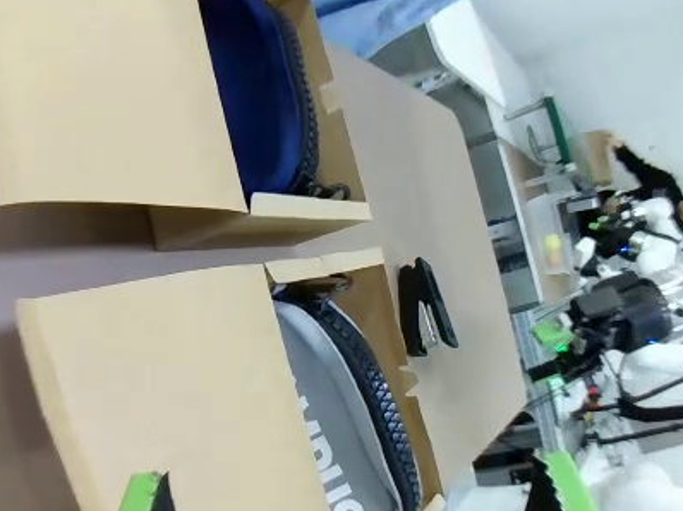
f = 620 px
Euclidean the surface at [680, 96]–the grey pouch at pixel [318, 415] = 311.6 centimeters.
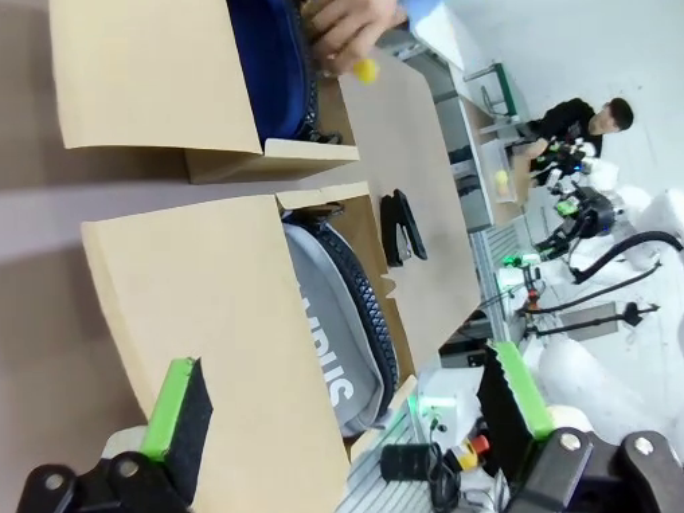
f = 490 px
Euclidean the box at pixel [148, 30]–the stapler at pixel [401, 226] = 55.9 centimeters.
